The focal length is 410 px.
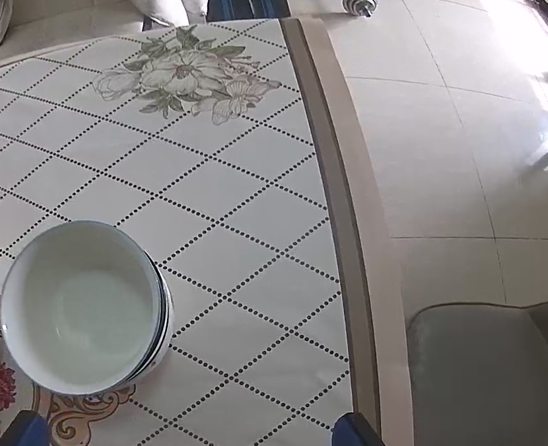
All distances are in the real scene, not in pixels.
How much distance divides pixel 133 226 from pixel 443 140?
123.2 cm

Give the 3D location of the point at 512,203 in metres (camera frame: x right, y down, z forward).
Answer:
(0.842, -0.111, 1.256)

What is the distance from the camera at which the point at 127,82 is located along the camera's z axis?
0.414m

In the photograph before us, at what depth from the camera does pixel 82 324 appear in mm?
285

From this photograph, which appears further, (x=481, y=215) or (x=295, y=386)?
(x=481, y=215)

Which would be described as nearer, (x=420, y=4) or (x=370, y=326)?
(x=370, y=326)

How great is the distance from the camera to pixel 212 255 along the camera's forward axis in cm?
34.9

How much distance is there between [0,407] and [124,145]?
28.4 centimetres

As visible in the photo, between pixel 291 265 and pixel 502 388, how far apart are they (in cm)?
51.6

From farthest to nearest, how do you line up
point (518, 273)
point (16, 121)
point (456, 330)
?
point (518, 273)
point (456, 330)
point (16, 121)

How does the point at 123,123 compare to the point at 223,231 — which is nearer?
the point at 223,231

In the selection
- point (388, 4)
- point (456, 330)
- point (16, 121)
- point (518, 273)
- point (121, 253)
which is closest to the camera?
point (121, 253)

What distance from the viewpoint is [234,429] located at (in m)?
0.298

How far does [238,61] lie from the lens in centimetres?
43.1

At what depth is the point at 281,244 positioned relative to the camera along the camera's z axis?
35.8 cm

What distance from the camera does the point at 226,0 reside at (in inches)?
51.24

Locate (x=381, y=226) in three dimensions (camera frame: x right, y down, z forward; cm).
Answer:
(10.0, 0.1, 37.1)

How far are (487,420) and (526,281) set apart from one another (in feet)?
2.503

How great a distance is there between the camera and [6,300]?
0.755ft

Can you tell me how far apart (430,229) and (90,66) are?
1036 millimetres

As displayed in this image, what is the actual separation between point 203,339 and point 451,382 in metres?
0.470

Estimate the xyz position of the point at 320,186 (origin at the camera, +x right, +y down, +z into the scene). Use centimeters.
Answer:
(4.4, -3.5, 38.1)

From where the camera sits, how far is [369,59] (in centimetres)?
140.8
